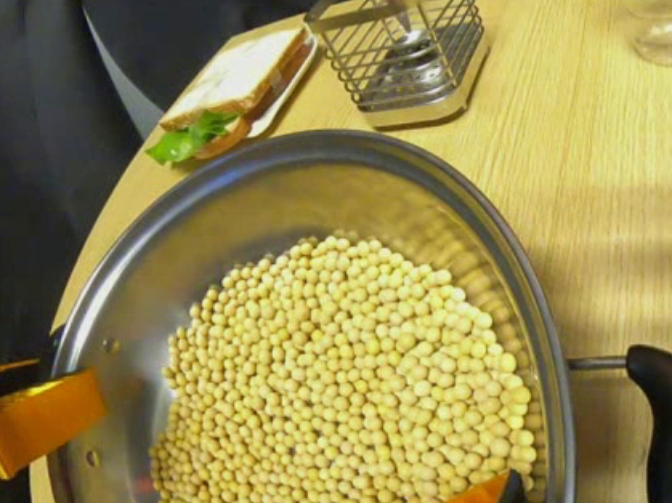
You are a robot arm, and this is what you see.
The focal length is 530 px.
Question: How far would I have to move to get from point x=287, y=88 to point x=334, y=414 in a straight line?
a) 16.8 cm
b) 8.8 cm
c) 61.3 cm
d) 32.1 cm
Answer: d

Question: is point x=334, y=414 more distant from the lens than point x=234, y=276
a) No
b) Yes
Answer: a

Question: Now find how far point x=234, y=276 is from point x=425, y=330.
a) 20.0 cm
b) 12.0 cm
Answer: b

